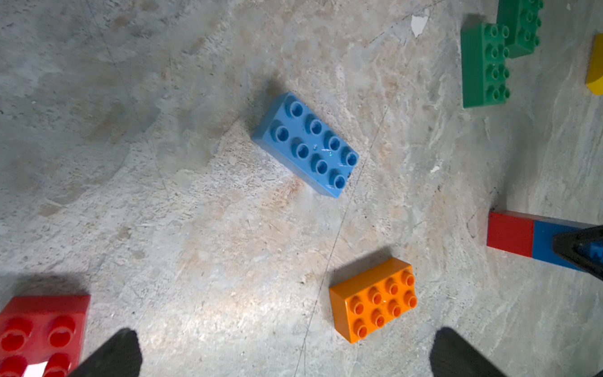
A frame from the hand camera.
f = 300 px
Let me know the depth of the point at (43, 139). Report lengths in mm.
Roughly 135 millimeters.
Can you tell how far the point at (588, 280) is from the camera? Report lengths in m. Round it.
Roughly 0.44 meters.
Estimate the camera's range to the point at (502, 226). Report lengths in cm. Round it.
Roughly 30 centimeters.
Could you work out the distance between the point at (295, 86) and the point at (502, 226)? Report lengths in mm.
Roughly 244 millimeters.
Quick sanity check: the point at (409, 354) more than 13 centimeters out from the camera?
Yes.
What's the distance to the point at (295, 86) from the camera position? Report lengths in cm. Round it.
Roughly 20 centimeters.
